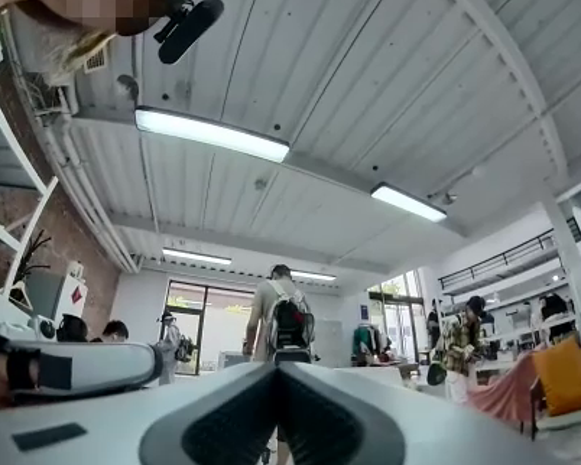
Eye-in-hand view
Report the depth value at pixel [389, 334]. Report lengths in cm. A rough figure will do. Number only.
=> 600
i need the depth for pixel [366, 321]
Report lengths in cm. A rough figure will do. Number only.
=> 588
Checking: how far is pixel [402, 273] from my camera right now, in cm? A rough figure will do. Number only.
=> 477
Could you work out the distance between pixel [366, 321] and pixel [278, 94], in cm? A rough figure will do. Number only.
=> 605
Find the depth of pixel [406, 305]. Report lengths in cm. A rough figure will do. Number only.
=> 676
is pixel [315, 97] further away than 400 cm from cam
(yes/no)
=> No.
